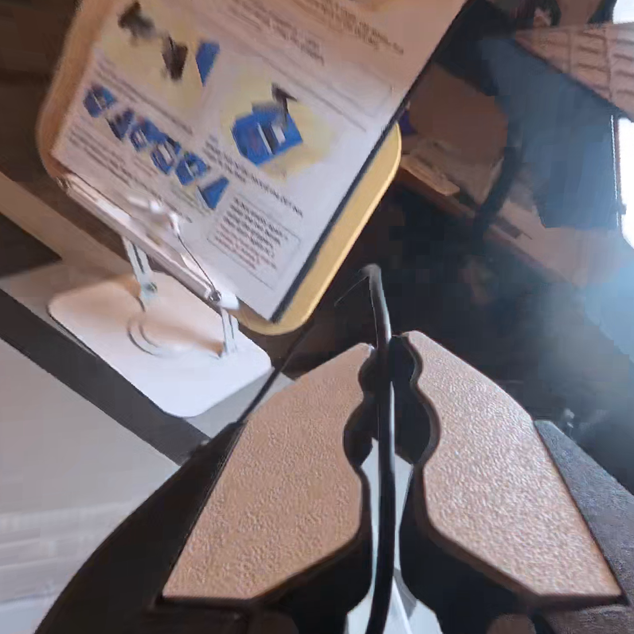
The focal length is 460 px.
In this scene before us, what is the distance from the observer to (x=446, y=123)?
1.58 meters

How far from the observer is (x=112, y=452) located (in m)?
0.48

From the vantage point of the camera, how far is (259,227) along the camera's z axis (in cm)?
45.4

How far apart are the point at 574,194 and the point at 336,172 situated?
203 millimetres

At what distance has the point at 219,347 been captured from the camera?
62.9 centimetres

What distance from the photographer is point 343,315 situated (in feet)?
6.70

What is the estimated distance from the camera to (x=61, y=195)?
2.06m

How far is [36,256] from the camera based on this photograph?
0.67m

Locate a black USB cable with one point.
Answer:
[382,451]

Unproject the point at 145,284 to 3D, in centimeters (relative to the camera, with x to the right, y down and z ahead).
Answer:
(-21.0, -3.5, 64.8)

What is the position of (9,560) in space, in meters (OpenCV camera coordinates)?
(-0.206, 0.170, 0.337)

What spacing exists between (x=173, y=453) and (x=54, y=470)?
0.10 meters

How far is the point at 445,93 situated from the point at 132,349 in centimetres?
136.0

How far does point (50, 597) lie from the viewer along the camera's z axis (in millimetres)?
372
